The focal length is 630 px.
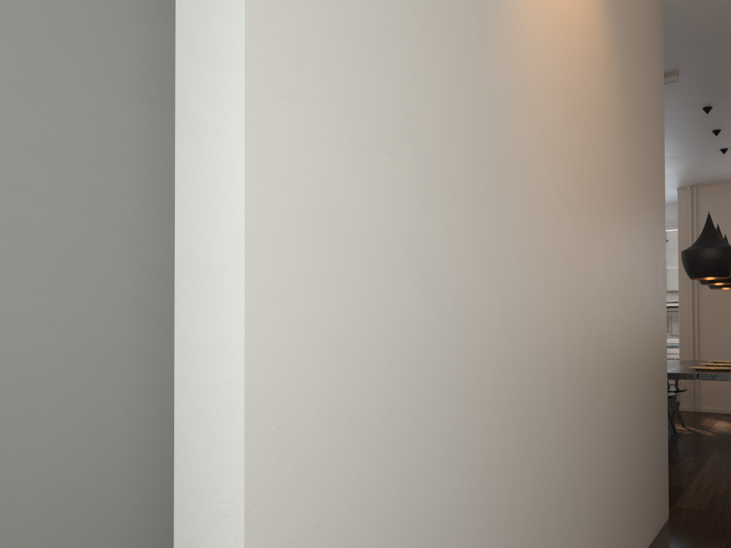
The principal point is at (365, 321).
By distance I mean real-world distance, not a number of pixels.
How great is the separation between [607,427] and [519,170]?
3.76ft

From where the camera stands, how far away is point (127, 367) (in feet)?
5.91

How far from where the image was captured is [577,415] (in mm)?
1983

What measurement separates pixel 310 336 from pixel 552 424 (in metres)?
1.10

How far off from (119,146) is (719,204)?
779cm

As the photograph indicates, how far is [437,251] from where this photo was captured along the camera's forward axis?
122 cm

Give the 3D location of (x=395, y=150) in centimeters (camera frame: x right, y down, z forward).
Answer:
(5, -30, 110)

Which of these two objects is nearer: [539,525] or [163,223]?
[539,525]

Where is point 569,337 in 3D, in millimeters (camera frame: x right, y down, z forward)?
(620, 48, 1920)

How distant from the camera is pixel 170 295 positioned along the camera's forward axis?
193cm

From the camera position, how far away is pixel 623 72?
8.45 feet

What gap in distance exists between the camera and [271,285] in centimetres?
83

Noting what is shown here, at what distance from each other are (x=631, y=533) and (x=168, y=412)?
191cm

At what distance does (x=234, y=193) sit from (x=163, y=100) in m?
1.30

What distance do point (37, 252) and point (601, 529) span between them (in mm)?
1974

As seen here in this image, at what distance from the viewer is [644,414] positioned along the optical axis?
285 centimetres

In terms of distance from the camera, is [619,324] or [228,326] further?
[619,324]

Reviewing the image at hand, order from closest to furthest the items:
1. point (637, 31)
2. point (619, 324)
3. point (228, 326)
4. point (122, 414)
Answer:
point (228, 326) < point (122, 414) < point (619, 324) < point (637, 31)

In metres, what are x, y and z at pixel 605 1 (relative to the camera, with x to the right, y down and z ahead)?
(0.89, -1.18, 2.34)

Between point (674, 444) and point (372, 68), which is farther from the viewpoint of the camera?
point (674, 444)

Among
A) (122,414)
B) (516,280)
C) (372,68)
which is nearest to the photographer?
(372,68)

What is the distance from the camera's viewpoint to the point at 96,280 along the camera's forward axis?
1725 millimetres

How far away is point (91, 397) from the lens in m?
1.71
